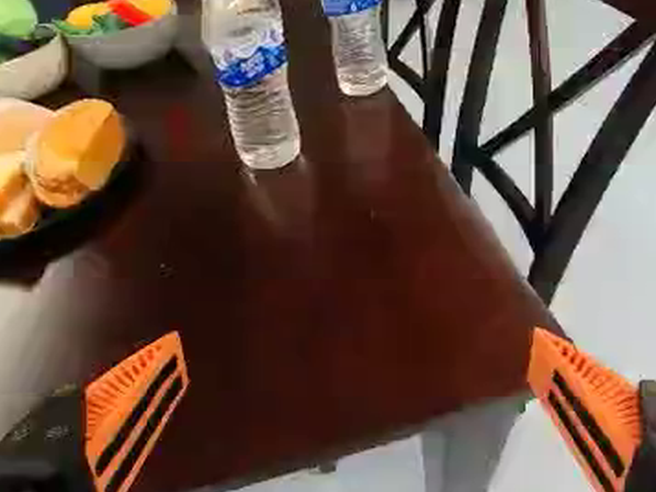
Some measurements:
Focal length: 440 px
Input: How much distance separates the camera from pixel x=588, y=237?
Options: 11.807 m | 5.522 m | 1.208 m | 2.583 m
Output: 1.208 m
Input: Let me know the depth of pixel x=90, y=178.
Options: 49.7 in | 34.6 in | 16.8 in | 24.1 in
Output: 16.8 in
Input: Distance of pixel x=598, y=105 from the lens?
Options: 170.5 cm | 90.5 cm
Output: 170.5 cm
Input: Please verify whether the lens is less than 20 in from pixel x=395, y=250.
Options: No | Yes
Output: Yes
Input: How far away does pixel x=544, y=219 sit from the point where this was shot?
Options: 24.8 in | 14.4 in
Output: 24.8 in
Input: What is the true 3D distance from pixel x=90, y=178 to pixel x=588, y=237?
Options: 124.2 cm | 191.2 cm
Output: 124.2 cm
